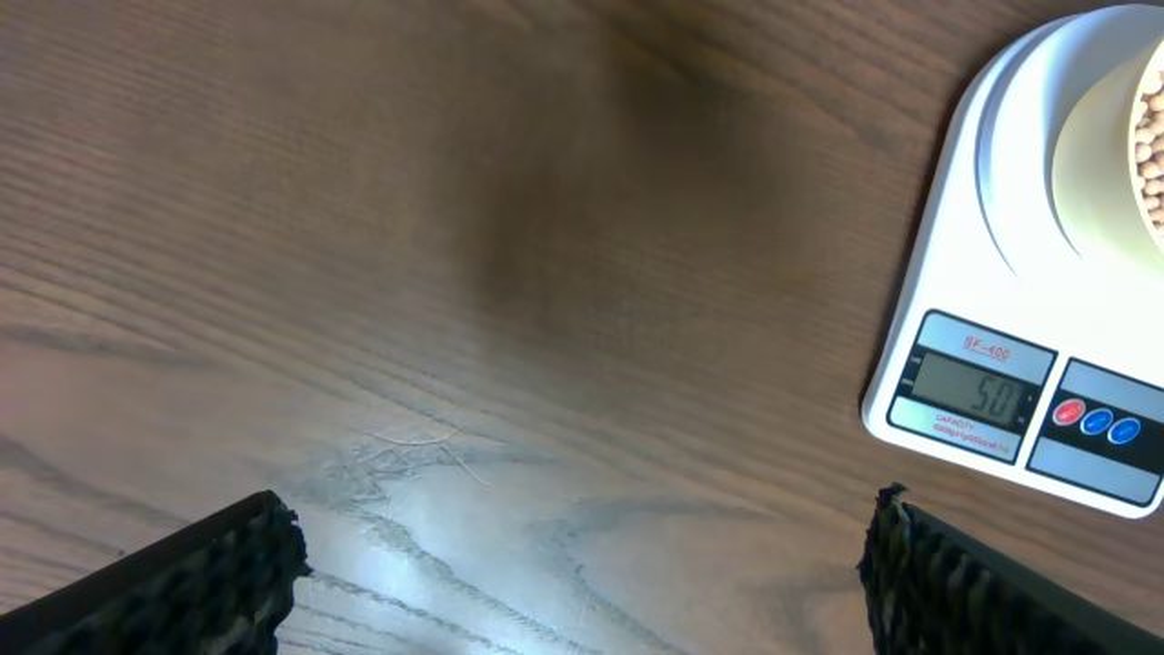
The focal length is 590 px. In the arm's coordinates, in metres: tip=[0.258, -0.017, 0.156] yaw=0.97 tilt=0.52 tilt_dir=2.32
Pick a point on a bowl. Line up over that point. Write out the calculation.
Bowl: at (1097, 126)
Going straight down, the gripper lands at: (536, 422)
Error right in the picture ≈ 0.210 m
Error up in the picture ≈ 0.121 m
Picture right, in the arm's axes = (cos(yaw), sin(yaw)) = (cos(0.97), sin(0.97)) = (0.565, 0.825)
Picture up, in the arm's axes = (-sin(yaw), cos(yaw)) = (-0.825, 0.565)
Move = error right * picture right + error up * picture up = 0.210 * (0.565, 0.825) + 0.121 * (-0.825, 0.565) = (0.019, 0.242) m
New position = tip + move = (0.258, -0.017) + (0.019, 0.242) = (0.277, 0.225) m
Length of the move = sqrt(0.019^2 + 0.242^2) = 0.243 m
Lined up before moving (within 0.02 m)? 0.243 >= 0.02, so no
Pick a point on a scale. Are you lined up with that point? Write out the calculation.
Scale: at (992, 217)
Going straight down, the gripper lands at: (536, 422)
Error right in the picture ≈ 0.194 m
Error up in the picture ≈ 0.092 m
Picture right, in the arm's axes = (cos(yaw), sin(yaw)) = (cos(0.97), sin(0.97)) = (0.565, 0.825)
Picture up, in the arm's axes = (-sin(yaw), cos(yaw)) = (-0.825, 0.565)
Move = error right * picture right + error up * picture up = 0.194 * (0.565, 0.825) + 0.092 * (-0.825, 0.565) = (0.034, 0.212) m
New position = tip + move = (0.258, -0.017) + (0.034, 0.212) = (0.292, 0.195) m
Length of the move = sqrt(0.034^2 + 0.212^2) = 0.215 m
Lined up (within 0.02 m)? 0.215 >= 0.02, so no
